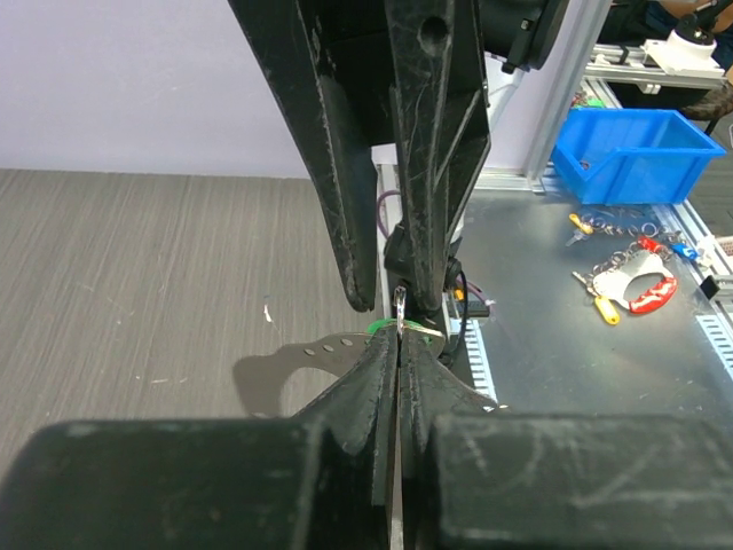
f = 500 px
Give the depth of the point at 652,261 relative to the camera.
29.8 inches
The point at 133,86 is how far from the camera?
29.5 inches
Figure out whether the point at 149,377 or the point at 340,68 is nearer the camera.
The point at 340,68
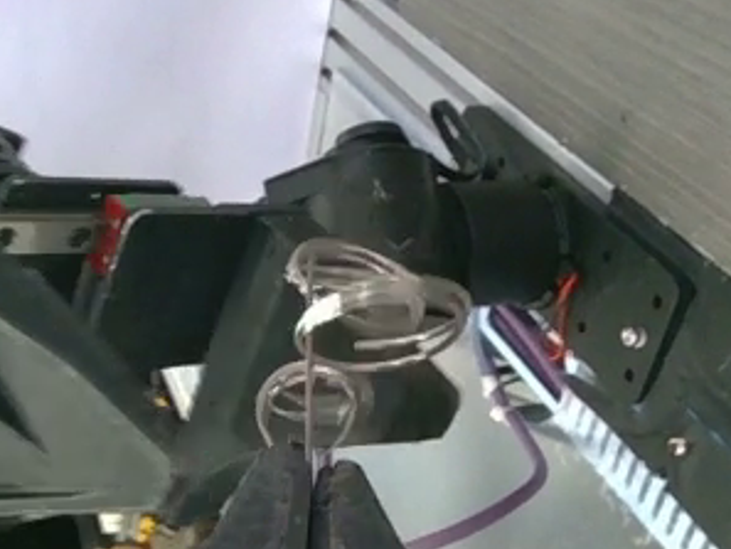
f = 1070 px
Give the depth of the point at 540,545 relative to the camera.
22.6 inches
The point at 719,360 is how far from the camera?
17.7 inches
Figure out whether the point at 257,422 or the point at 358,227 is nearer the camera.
The point at 257,422
